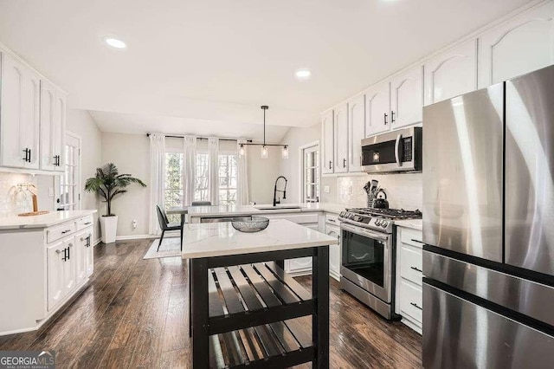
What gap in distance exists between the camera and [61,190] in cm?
418

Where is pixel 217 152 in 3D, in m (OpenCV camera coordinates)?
(-1.54, -0.82, 6.70)

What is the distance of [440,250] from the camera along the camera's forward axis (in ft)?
5.69

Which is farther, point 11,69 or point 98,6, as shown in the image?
point 11,69

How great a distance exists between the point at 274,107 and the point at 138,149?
391 centimetres

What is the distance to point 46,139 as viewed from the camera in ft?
9.48

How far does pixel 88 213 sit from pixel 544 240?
4109 millimetres

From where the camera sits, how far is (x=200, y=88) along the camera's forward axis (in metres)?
3.21

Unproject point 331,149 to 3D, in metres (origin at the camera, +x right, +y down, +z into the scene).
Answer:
(0.81, -0.53, 3.89)

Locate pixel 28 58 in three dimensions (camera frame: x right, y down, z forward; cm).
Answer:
(-235, -119, 244)

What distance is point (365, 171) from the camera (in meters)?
3.05

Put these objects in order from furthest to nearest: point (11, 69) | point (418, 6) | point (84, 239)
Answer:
point (84, 239) → point (11, 69) → point (418, 6)

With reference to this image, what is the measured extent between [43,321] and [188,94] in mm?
2811

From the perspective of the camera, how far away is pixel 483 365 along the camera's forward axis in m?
1.43

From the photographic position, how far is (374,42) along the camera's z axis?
2.16m

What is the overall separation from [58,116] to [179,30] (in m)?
2.25

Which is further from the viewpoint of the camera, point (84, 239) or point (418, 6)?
point (84, 239)

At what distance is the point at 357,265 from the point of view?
282 cm

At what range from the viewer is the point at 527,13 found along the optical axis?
1.69m

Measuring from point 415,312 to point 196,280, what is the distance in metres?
1.86

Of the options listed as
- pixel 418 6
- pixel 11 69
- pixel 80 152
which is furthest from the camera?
pixel 80 152

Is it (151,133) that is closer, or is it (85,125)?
(85,125)

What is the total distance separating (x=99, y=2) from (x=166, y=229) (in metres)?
3.97
